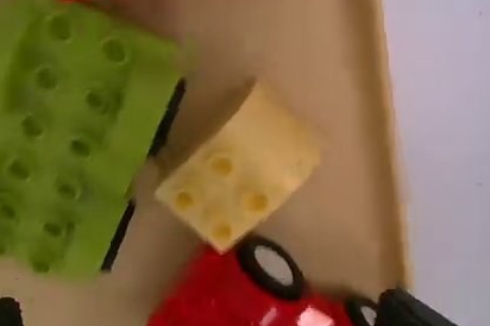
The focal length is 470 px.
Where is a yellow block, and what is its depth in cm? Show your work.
Location: (240, 168)
Edges: (188, 225), (294, 114)
Size in the image = sqrt((294 - 188)**2 + (225 - 114)**2) = 153 px
Real size ~ 4.9 cm
Distance from the camera = focal length * real size / size in the image = 470 * 4.9 / 153 = 15.1 cm
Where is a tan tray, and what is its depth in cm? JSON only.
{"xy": [383, 99], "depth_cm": 15.0}
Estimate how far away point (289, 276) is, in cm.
16.0
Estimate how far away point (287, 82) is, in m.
0.15
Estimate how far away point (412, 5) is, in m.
0.14
